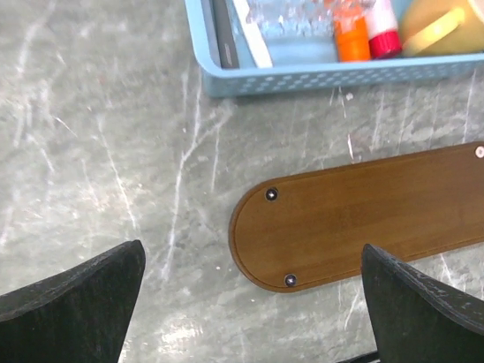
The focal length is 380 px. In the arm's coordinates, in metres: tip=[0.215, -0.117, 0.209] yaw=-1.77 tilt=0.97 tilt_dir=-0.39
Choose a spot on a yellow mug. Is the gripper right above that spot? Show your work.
Yellow mug: pixel (456, 23)
Spot straight below the gripper: (200, 239)
Error right in the picture ≈ 0.181 m
Error up in the picture ≈ 0.168 m
Picture right, in the arm's axes = (cos(yaw), sin(yaw)) = (cos(-1.77), sin(-1.77)) = (-0.198, -0.980)
Picture up, in the arm's axes = (-sin(yaw), cos(yaw)) = (0.980, -0.198)
Move = error right × picture right + error up × picture up = 0.181 × (-0.198, -0.980) + 0.168 × (0.980, -0.198) = (0.129, -0.211) m
Goal = tip + move = (0.215, -0.117) + (0.129, -0.211) = (0.344, -0.328) m
Length of the move = √(0.129² + (-0.211)²) = 0.247 m
Lined up (within 0.02 m)? 0.247 ≥ 0.02, so no
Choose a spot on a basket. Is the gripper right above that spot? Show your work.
Basket: pixel (307, 68)
Spot straight below the gripper: (200, 239)
Error right in the picture ≈ 0.067 m
Error up in the picture ≈ 0.127 m
Picture right, in the arm's axes = (cos(yaw), sin(yaw)) = (cos(-1.77), sin(-1.77)) = (-0.198, -0.980)
Picture up, in the arm's axes = (-sin(yaw), cos(yaw)) = (0.980, -0.198)
Move = error right × picture right + error up × picture up = 0.067 × (-0.198, -0.980) + 0.127 × (0.980, -0.198) = (0.111, -0.091) m
Goal = tip + move = (0.215, -0.117) + (0.111, -0.091) = (0.326, -0.208) m
Length of the move = √(0.111² + (-0.091)²) = 0.144 m
Lined up (within 0.02 m)? 0.144 ≥ 0.02, so no
